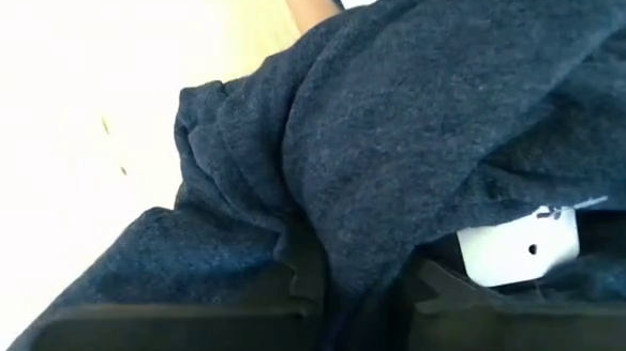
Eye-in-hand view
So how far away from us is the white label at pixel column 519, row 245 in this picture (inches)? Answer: Estimated at 3.4 inches.
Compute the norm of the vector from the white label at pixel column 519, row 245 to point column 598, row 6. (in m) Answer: About 0.054 meters.
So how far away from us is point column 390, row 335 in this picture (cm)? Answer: Estimated at 7.2 centimeters.
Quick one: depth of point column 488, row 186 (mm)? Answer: Its depth is about 81 millimeters.
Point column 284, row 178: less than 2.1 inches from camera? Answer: no
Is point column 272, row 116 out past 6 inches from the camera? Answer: no
